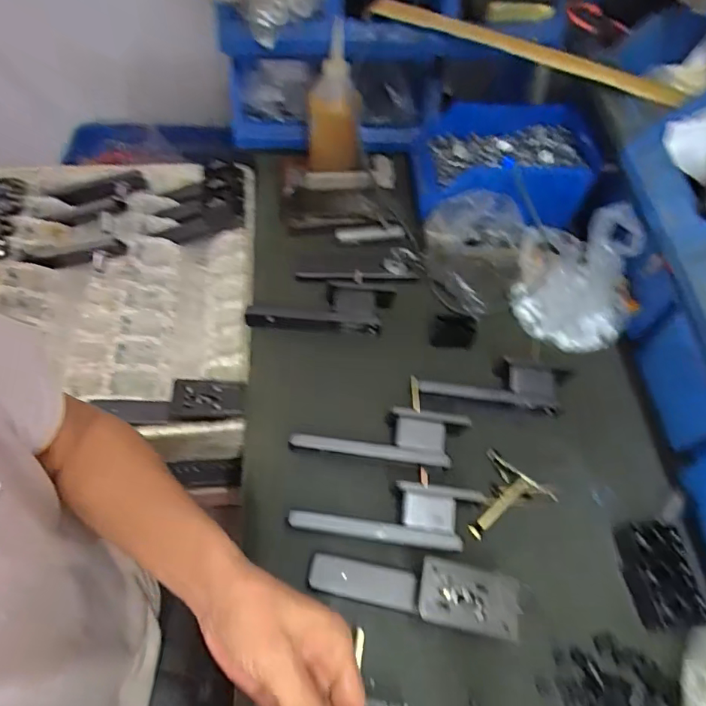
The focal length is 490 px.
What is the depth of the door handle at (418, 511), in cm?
48.8
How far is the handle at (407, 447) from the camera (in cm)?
53.2
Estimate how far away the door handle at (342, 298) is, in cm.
63.1
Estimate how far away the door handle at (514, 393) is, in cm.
58.0
